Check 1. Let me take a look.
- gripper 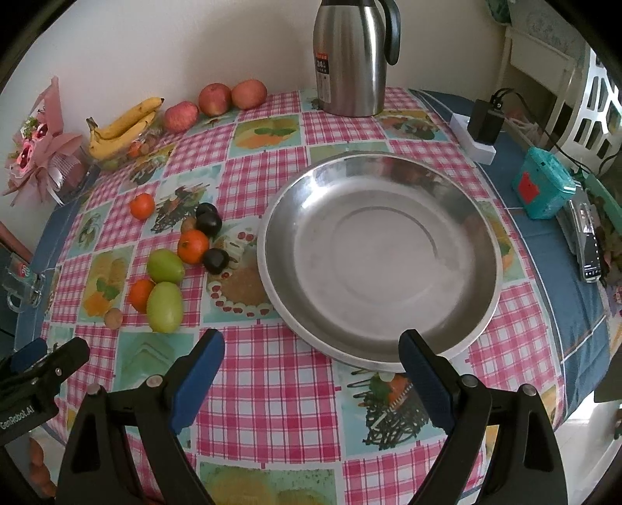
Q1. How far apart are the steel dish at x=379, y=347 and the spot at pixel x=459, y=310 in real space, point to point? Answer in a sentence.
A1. Between the steel dish at x=379, y=347 and the spot at pixel x=459, y=310, the distance is 8.3 centimetres.

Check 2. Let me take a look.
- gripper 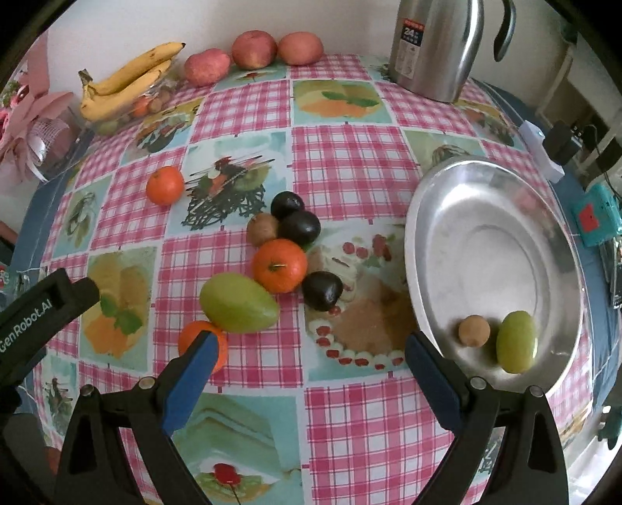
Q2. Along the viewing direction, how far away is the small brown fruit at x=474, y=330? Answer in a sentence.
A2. From the lens, the small brown fruit at x=474, y=330 is about 13.7 centimetres away.

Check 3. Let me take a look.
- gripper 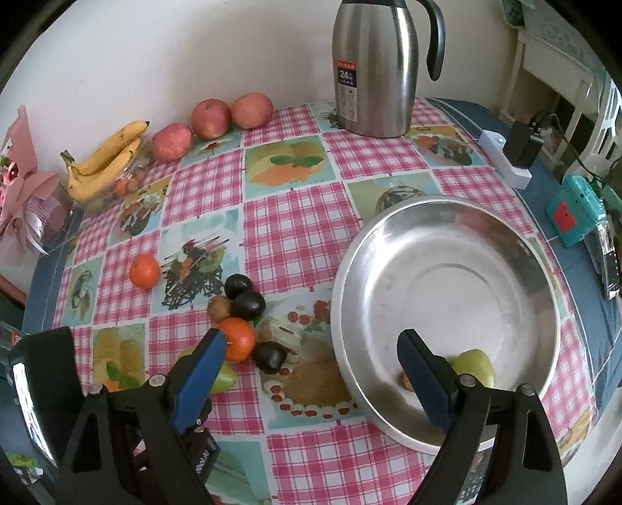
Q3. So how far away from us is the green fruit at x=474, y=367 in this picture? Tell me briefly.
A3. The depth of the green fruit at x=474, y=367 is 13.1 centimetres.

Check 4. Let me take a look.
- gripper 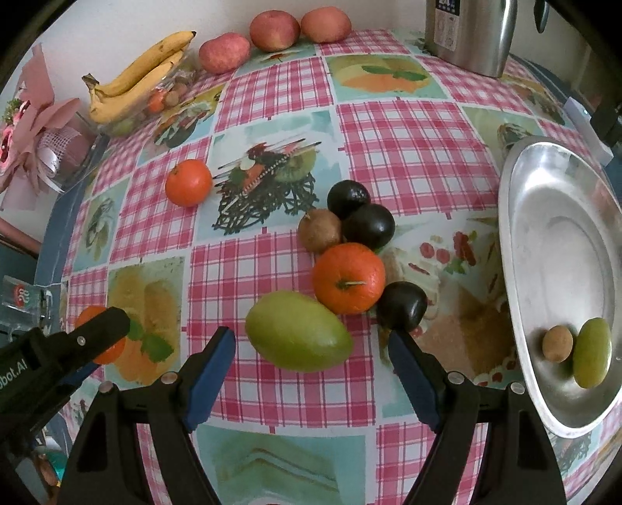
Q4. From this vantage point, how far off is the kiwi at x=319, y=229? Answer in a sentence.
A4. By my estimate, the kiwi at x=319, y=229 is 12.4 centimetres from the camera.

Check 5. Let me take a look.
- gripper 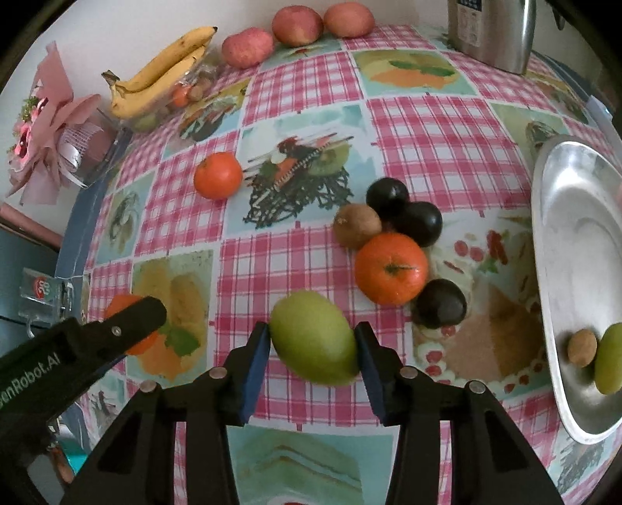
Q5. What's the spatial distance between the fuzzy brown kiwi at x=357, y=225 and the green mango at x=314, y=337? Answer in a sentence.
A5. The vector from the fuzzy brown kiwi at x=357, y=225 to the green mango at x=314, y=337 has a length of 6.0 centimetres.

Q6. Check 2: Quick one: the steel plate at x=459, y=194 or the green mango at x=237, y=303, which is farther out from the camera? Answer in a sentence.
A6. Looking at the green mango at x=237, y=303 and the steel plate at x=459, y=194, the one further back is the steel plate.

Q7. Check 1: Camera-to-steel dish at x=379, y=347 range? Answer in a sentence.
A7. By my estimate, the steel dish at x=379, y=347 is 17.6 centimetres from the camera.

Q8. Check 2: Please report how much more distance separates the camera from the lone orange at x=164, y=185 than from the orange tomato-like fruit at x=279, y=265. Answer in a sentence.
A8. The lone orange at x=164, y=185 is farther from the camera than the orange tomato-like fruit at x=279, y=265 by 3.4 centimetres.

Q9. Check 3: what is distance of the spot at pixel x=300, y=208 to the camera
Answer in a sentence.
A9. By my estimate, the spot at pixel x=300, y=208 is 25.6 centimetres from the camera.

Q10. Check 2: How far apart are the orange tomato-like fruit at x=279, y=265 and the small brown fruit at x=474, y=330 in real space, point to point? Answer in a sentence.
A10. Going straight from the orange tomato-like fruit at x=279, y=265 to the small brown fruit at x=474, y=330 covers 14.3 centimetres.

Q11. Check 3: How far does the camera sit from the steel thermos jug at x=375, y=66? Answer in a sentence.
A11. By my estimate, the steel thermos jug at x=375, y=66 is 21.4 centimetres from the camera.

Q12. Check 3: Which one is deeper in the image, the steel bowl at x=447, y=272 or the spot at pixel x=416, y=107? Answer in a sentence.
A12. Between the spot at pixel x=416, y=107 and the steel bowl at x=447, y=272, the one lying at greater depth is the spot at pixel x=416, y=107.

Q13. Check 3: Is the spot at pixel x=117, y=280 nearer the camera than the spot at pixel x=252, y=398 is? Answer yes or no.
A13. no

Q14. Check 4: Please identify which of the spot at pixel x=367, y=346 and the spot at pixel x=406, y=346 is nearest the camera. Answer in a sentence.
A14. Between the spot at pixel x=367, y=346 and the spot at pixel x=406, y=346, the one closer to the camera is the spot at pixel x=406, y=346.

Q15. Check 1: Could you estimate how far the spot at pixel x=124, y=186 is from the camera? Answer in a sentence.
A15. The spot at pixel x=124, y=186 has a depth from the camera of 33.5 centimetres.

